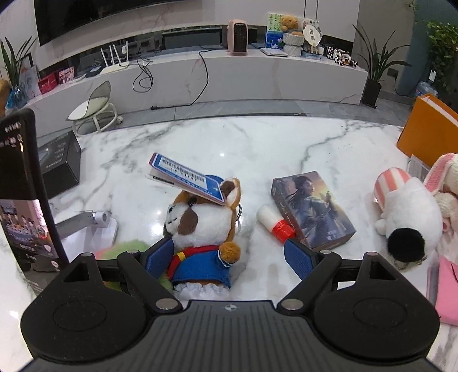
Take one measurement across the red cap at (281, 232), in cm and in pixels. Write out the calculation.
Real size ≈ 1.6 cm
Endpoints: (277, 237), (290, 225)
Size in the image = √((290 - 277)² + (237 - 225)²) = 18 px
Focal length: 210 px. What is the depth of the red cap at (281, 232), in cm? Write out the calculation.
Distance = focal length × real size / size in the image = 210 × 1.6 / 18 = 18.7 cm
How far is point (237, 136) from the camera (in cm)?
32.4
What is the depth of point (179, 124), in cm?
35.0
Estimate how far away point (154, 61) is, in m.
1.082
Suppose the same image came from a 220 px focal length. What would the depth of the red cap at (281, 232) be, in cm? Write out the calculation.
Distance = focal length × real size / size in the image = 220 × 1.6 / 18 = 19.6 cm
